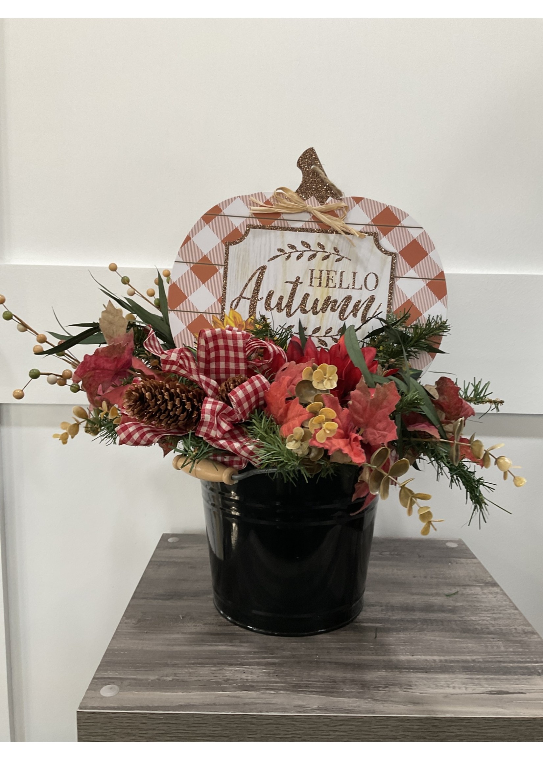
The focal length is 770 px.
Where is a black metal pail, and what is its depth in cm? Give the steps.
Position in the image: (289, 552)
Edges: (207, 529), (365, 574)
Size in the image = sqrt((365 - 207)^2 + (574 - 529)^2) = 164 px
Real size: about 17.3 cm
Distance from the camera = focal length * real size / size in the image = 770 * 17.3 / 164 = 81.2 cm
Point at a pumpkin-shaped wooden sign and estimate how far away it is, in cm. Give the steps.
Position in the image: (305, 262)
Edges: (173, 269), (437, 260)
Size in the image = sqrt((437 - 173)^2 + (269 - 260)^2) = 264 px
Real size: about 29.8 cm
Distance from the camera = focal length * real size / size in the image = 770 * 29.8 / 264 = 86.9 cm
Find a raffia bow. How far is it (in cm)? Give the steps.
Position in the image: (301, 206)
Edges: (251, 197), (365, 235)
Size in the image = sqrt((365 - 251)^2 + (235 - 197)^2) = 120 px
Real size: about 13.5 cm
Distance from the camera = focal length * real size / size in the image = 770 * 13.5 / 120 = 86.6 cm
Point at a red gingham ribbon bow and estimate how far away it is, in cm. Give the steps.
Position in the image: (208, 378)
Edges: (149, 445), (255, 338)
Size in the image = sqrt((255 - 149)^2 + (445 - 338)^2) = 151 px
Real size: about 14.5 cm
Distance from the camera = focal length * real size / size in the image = 770 * 14.5 / 151 = 73.9 cm
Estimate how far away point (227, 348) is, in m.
0.747
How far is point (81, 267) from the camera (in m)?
1.103
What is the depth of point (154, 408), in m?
0.723
